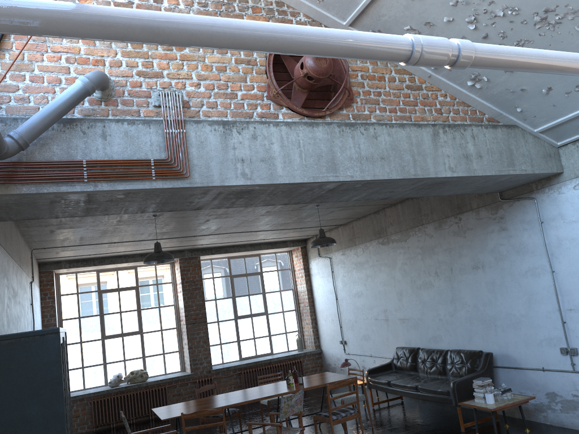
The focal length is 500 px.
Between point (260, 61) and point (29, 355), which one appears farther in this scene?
point (260, 61)

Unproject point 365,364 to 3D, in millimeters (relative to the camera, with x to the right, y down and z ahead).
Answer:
(1774, 3436, 11697)

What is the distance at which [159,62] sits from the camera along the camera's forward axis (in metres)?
4.95

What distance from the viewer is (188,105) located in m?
4.97

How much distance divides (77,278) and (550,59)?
40.8 feet

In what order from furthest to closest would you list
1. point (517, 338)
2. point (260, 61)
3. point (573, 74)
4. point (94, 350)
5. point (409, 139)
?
1. point (94, 350)
2. point (517, 338)
3. point (409, 139)
4. point (260, 61)
5. point (573, 74)

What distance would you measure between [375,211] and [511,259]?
12.1ft

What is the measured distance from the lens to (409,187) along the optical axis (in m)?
6.25

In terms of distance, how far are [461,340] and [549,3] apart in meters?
5.80

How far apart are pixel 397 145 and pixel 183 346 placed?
9.29 metres

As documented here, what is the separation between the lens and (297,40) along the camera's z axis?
1.63 metres

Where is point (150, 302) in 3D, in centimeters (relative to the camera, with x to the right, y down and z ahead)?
(-364, 223, 1311)

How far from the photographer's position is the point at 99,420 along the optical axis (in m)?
11.4

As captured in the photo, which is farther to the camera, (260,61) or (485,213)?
(485,213)

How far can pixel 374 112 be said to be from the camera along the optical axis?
5840mm

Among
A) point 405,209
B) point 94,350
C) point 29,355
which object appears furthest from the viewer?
point 94,350

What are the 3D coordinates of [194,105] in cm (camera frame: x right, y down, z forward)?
(-95, -111, 499)

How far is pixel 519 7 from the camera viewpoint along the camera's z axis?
4.89m

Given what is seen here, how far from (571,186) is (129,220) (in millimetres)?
6531

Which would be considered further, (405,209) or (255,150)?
(405,209)

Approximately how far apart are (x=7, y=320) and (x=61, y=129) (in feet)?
8.70

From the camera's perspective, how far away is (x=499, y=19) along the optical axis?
509cm

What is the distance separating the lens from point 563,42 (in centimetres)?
513
